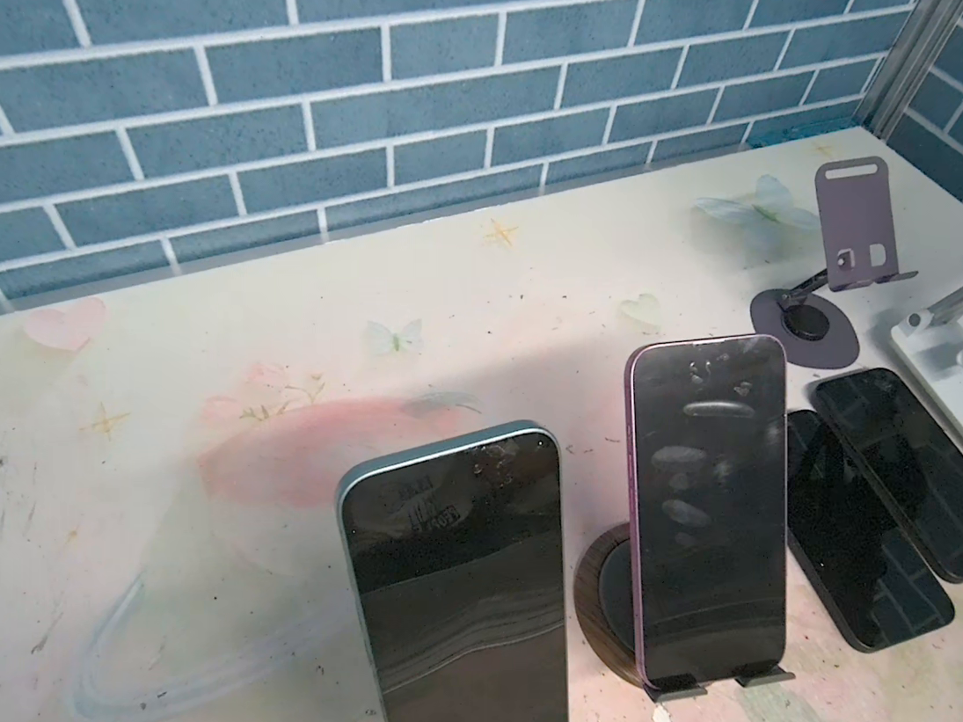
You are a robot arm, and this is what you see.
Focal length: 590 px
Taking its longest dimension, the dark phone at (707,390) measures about 143 mm.
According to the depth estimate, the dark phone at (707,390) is 248 mm from the camera.
